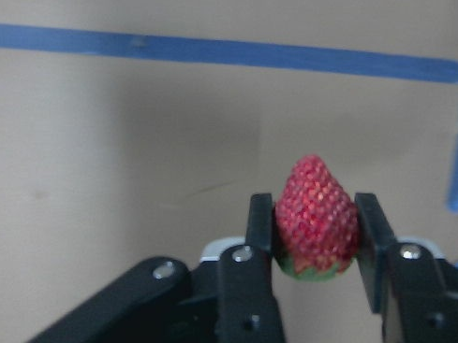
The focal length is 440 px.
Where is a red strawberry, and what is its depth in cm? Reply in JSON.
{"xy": [316, 212], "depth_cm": 14.1}
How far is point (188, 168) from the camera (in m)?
0.180
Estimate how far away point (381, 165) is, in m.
0.181
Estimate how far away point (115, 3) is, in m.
0.163
